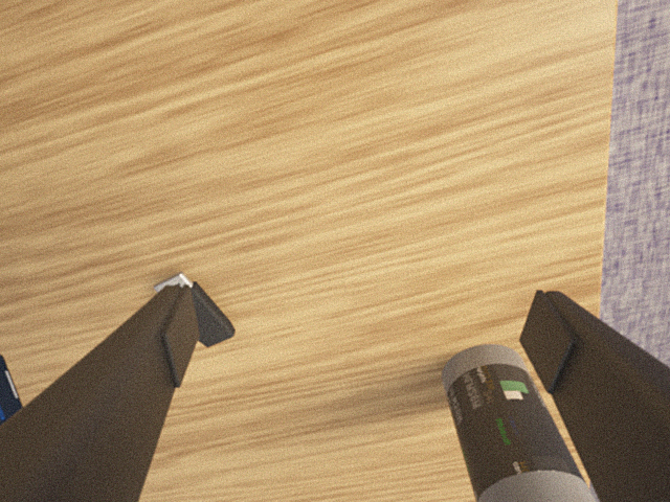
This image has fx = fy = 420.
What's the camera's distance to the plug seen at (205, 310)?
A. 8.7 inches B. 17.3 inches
A. 8.7 inches
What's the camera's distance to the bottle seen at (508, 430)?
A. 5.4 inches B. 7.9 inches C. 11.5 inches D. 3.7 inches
B. 7.9 inches
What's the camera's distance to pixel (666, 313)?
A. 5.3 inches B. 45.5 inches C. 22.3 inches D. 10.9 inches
B. 45.5 inches
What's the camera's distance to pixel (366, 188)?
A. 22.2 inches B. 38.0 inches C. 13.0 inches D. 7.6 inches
D. 7.6 inches
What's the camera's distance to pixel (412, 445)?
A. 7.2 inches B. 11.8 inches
B. 11.8 inches
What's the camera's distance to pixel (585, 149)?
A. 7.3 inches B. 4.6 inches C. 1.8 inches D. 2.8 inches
A. 7.3 inches
